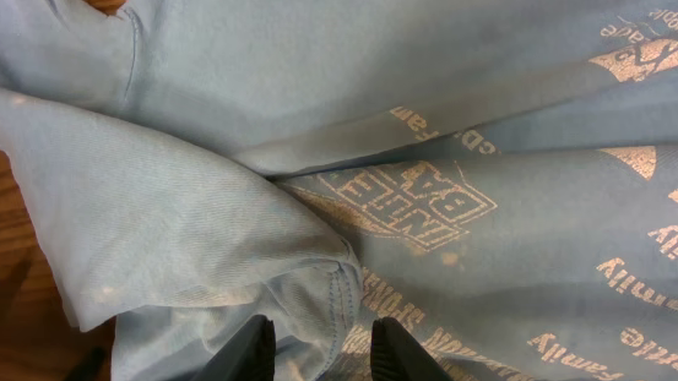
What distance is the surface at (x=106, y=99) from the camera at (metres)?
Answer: Its depth is about 0.171 metres.
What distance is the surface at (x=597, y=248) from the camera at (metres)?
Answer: Its depth is about 0.150 metres.
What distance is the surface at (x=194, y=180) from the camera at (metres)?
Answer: Its depth is about 0.151 metres.
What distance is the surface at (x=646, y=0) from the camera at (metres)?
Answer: Its depth is about 0.137 metres.
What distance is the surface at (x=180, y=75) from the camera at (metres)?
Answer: Its depth is about 0.167 metres.
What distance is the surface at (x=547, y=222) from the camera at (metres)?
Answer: Its depth is about 0.149 metres.
